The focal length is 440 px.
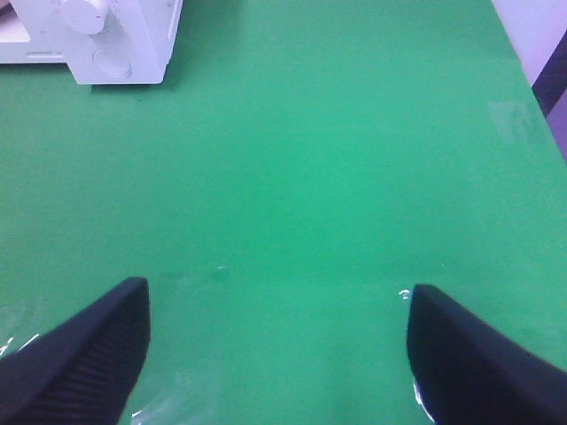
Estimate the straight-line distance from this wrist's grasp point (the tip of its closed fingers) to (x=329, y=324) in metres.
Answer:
0.235

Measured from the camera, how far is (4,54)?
43.9 cm

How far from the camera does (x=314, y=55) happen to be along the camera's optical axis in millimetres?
510

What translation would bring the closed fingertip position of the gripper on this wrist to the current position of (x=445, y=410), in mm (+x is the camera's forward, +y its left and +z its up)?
(-20, -36, -17)

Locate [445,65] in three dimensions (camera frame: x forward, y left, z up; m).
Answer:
(0.498, -0.180, 0.146)

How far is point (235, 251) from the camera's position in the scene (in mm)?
377

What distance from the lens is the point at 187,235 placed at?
1.266ft

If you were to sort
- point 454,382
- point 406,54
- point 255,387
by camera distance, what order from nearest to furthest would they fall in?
1. point 454,382
2. point 255,387
3. point 406,54

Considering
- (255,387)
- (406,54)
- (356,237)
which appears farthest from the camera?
(406,54)

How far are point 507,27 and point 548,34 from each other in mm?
48

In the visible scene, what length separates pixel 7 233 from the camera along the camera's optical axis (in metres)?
0.390

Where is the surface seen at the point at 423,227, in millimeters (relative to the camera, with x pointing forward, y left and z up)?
(388, -121, -28)

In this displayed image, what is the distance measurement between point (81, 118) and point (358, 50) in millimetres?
312

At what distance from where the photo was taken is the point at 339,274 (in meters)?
0.365

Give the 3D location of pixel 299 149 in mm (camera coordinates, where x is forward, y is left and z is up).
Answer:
(436, -16, 46)

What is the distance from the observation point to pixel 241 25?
0.539 meters

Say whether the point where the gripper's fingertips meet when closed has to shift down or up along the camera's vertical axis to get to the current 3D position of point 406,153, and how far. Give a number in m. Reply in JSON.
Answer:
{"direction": "up", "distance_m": 0.073}

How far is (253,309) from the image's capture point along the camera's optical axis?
35.0 centimetres

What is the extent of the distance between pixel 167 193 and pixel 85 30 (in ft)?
0.522

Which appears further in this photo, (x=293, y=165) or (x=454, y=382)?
(x=293, y=165)

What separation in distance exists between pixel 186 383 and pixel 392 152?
274 mm

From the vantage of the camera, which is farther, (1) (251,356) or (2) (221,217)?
(2) (221,217)

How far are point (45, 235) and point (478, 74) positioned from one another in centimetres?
46.3

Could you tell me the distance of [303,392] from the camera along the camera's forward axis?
317 mm

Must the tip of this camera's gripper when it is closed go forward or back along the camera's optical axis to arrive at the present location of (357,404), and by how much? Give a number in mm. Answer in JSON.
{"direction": "forward", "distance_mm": 192}

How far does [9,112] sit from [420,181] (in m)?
0.423

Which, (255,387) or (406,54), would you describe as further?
(406,54)
